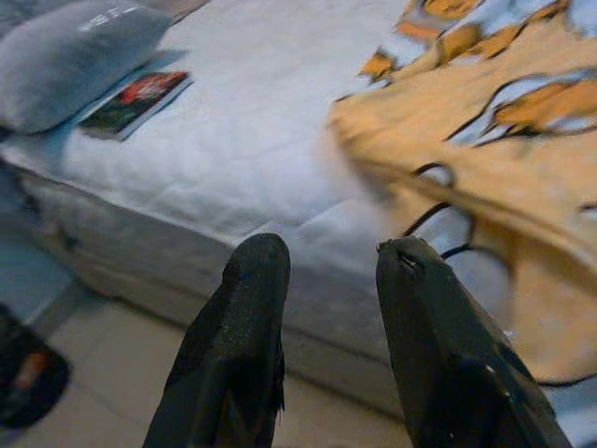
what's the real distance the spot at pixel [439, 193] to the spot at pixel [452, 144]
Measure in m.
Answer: The distance is about 0.054 m.
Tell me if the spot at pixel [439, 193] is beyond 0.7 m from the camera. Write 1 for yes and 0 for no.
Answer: 0
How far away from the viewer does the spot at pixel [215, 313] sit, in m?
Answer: Somewhere near 0.070 m.
